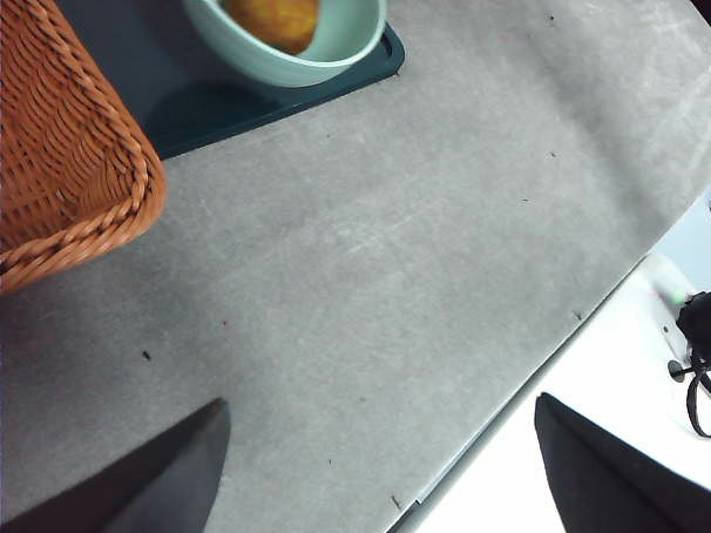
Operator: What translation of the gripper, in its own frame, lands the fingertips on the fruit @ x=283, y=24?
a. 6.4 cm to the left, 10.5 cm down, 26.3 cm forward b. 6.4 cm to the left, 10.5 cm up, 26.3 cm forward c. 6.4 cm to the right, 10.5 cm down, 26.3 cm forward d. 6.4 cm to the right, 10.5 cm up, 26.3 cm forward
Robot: b
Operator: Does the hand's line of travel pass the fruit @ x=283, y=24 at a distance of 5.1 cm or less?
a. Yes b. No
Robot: b
